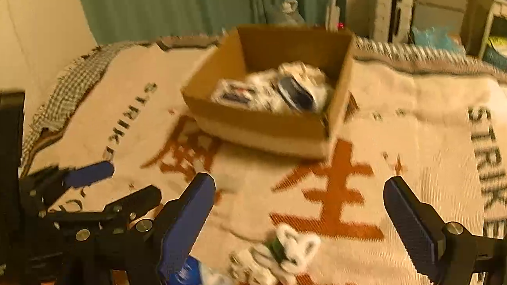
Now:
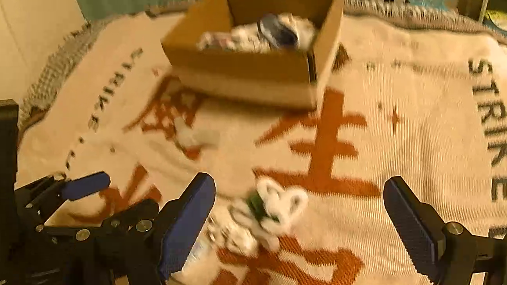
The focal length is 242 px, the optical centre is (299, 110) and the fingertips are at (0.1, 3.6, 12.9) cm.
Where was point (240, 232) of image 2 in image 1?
[261, 271]
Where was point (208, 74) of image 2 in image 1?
[227, 124]
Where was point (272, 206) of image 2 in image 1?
[291, 251]
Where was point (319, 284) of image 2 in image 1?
out of view
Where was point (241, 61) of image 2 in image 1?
[259, 117]
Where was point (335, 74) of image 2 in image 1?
[344, 124]
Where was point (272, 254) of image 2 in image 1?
out of view
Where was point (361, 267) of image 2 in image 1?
out of view
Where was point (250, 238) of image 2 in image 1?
[270, 276]
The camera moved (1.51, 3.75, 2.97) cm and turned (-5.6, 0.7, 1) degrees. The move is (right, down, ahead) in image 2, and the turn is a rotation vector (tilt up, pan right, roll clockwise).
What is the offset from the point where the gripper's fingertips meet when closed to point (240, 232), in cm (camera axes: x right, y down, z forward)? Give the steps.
In image 1: (261, 271)
Lens distortion: noticeable, but triangulation still works here
With the camera's turn undone = (261, 271) rotated by (5.6, -0.7, -1) degrees = (263, 240)
Disparity in x = 263 − 240 = 23 px
Pixels from centre = 263 − 299 = -36 px
Depth = (focal length × move right − pixels from centre × move ahead) / disparity = (242 × 1.51 − (-36) × 2.97) / 23 = (365.42 − (-106.92)) / 23 = 472.34 / 23 = 20.5 cm
Right of the camera ≈ -5.7 cm
Down from the camera ≈ 11.6 cm
From the fingertips = (right, down, depth) − fingertips = (-5.7, 11.6, 20.5) − (0.1, 3.6, 12.9) = (-5.8, 8.0, 7.6) cm
Would the fingertips close on that exact spot? no
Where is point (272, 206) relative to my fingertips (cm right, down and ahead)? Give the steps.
In image 1: (291, 251)
Lens distortion: noticeable, but triangulation still works here
With the camera's turn undone = (291, 251) rotated by (5.6, -0.7, -1) degrees = (291, 221)
Disparity in x = 291 − 272 = 19 px
Pixels from centre = 291 − 299 = -8 px
Depth = (focal length × move right − pixels from centre × move ahead) / disparity = (242 × 1.51 − (-8) × 2.97) / 19 = (365.42 − (-23.76)) / 19 = 389.18 / 19 = 20.5 cm
Right of the camera ≈ -2.5 cm
Down from the camera ≈ 8.6 cm
From the fingertips = (right, down, depth) − fingertips = (-2.5, 8.6, 20.5) − (0.1, 3.6, 12.9) = (-2.6, 5.0, 7.6) cm
Would the fingertips close on that exact spot? no
